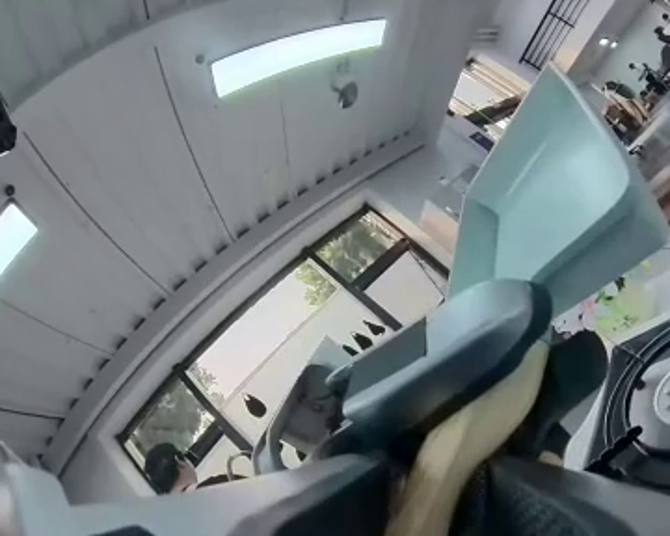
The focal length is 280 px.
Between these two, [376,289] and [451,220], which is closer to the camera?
[451,220]

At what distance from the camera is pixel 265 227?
292.8cm

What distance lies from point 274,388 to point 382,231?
211.2 cm

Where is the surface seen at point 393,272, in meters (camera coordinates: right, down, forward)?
(0.647, 0.044, 3.144)

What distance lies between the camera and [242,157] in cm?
231.1

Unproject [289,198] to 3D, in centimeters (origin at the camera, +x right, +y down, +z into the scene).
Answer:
(-48.0, -71.5, 304.7)

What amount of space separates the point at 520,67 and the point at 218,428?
8787 mm

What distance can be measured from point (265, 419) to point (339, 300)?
136.8 centimetres

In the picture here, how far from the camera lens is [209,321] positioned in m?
2.720

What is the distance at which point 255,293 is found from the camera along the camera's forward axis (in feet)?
9.994

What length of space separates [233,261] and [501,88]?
6591 millimetres

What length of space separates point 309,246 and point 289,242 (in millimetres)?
358

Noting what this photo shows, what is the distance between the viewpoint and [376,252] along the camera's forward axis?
3.289 metres

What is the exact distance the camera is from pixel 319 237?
330.4 cm

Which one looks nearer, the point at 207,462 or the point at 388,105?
the point at 207,462

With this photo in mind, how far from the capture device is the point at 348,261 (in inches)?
127.28

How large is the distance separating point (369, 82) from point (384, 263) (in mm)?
1875

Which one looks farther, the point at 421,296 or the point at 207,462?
the point at 421,296

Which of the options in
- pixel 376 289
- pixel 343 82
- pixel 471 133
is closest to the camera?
pixel 343 82

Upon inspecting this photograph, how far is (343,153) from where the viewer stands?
3170 mm

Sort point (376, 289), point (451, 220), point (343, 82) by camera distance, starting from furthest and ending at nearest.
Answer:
point (376, 289) → point (451, 220) → point (343, 82)

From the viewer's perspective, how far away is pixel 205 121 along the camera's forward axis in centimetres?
188.0

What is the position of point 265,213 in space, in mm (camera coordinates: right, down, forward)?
(-696, -542, 2941)
